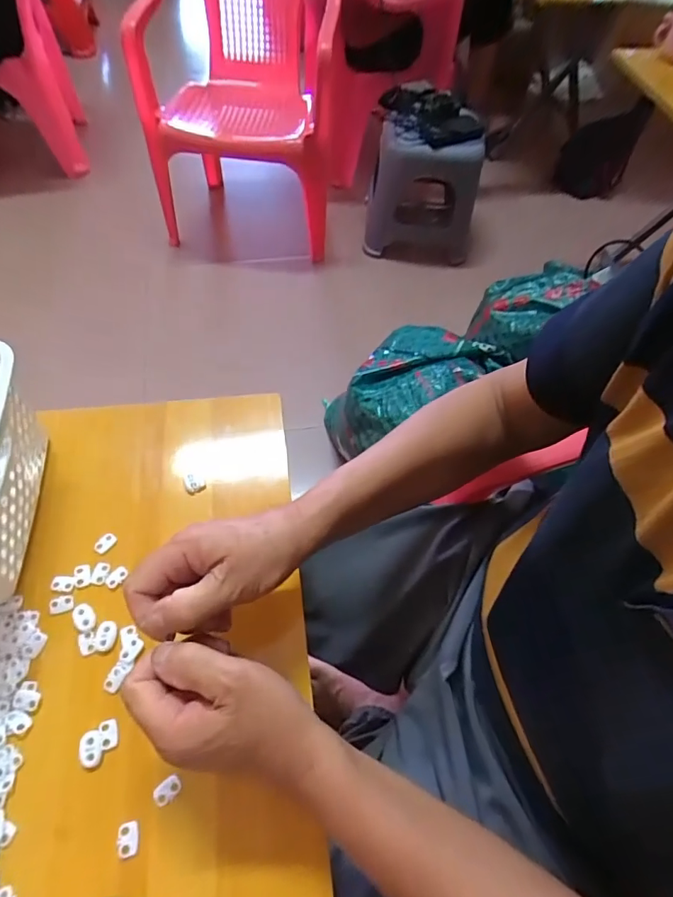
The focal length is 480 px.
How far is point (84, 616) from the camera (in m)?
0.394
